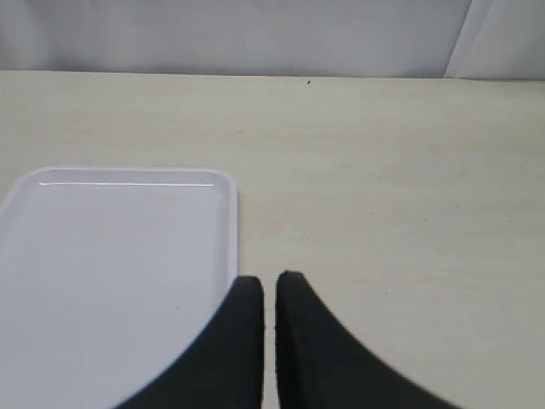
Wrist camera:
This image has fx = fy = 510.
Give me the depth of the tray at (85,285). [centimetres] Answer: About 36.5 centimetres
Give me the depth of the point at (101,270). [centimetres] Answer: About 37.9 centimetres
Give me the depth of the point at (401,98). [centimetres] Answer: About 65.6 centimetres
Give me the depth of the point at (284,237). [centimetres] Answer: About 42.0 centimetres
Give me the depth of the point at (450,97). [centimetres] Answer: About 66.5 centimetres
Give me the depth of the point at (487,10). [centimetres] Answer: About 63.0 centimetres
